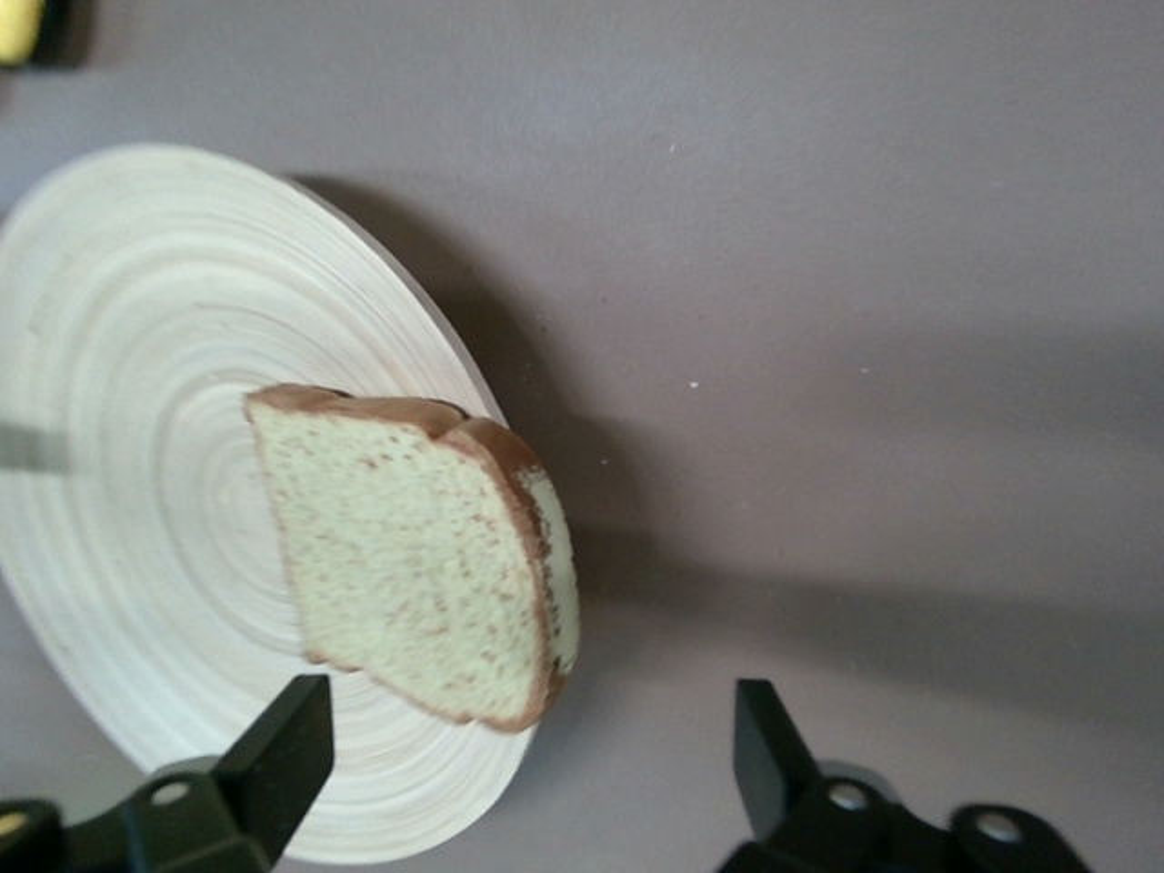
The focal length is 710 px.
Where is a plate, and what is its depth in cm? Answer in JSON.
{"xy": [175, 280], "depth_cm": 25.7}
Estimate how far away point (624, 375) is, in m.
0.231
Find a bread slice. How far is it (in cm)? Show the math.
Location: (426, 537)
Opposite edges: (388, 399), (469, 720)
Apparent size = sqrt((469 - 388)**2 + (720 - 399)**2) = 331 px
Actual size ~ 10.5 cm
Distance from the camera = focal length * actual size / apparent size = 710 * 10.5 / 331 = 22.5 cm
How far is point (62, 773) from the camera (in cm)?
44.2
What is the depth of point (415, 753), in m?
0.271
